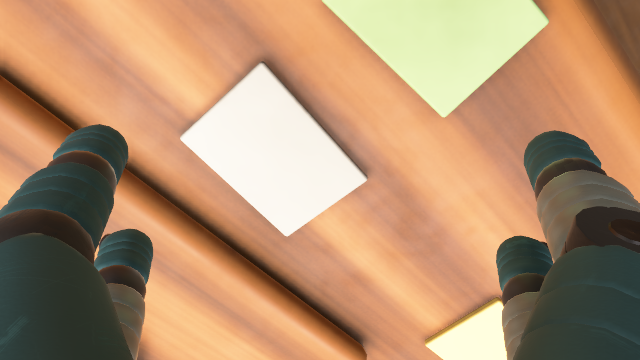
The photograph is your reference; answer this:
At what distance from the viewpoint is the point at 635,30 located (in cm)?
103.4

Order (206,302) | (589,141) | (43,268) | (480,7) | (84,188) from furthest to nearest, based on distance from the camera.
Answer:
(206,302) > (589,141) > (480,7) > (84,188) > (43,268)

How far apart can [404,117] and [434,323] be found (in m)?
0.17

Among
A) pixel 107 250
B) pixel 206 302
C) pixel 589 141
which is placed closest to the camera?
pixel 107 250

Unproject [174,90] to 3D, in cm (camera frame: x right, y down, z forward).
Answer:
(-8.4, -5.1, 23.1)

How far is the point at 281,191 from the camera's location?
0.26m

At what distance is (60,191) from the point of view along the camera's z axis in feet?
0.27

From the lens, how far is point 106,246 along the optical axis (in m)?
0.13

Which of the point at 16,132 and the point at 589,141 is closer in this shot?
the point at 16,132

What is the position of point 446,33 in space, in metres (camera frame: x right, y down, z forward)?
(0.065, -0.075, 0.207)

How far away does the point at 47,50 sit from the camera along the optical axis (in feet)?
0.73

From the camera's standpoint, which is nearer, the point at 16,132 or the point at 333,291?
the point at 16,132

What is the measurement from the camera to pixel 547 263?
0.12 meters

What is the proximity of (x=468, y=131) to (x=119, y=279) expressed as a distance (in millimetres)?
200

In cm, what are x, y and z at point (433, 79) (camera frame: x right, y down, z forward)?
(6.2, -5.5, 21.9)

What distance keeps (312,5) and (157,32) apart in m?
0.08

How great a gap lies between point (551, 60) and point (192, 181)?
222 millimetres

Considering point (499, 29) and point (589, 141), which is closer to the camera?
point (499, 29)

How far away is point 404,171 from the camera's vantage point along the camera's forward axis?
0.25m

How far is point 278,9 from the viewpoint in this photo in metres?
0.21

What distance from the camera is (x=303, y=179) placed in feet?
0.82

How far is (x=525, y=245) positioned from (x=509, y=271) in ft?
0.04

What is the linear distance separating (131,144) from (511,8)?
22.6 centimetres
